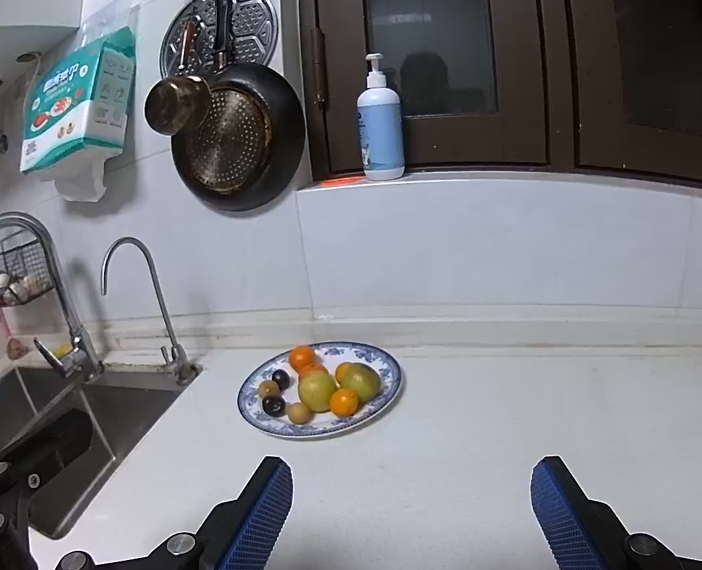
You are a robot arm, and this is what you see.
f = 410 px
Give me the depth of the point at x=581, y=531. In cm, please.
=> It's roughly 6.5 centimeters from the lens.
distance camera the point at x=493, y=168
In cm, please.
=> It's roughly 57.2 centimeters from the lens.
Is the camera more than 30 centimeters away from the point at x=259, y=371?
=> yes
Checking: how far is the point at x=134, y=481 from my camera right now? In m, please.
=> I'd estimate 0.394 meters.
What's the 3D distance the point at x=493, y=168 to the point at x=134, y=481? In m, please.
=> I get 0.644 meters.
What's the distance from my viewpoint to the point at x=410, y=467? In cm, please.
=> That's 37.4 centimeters.
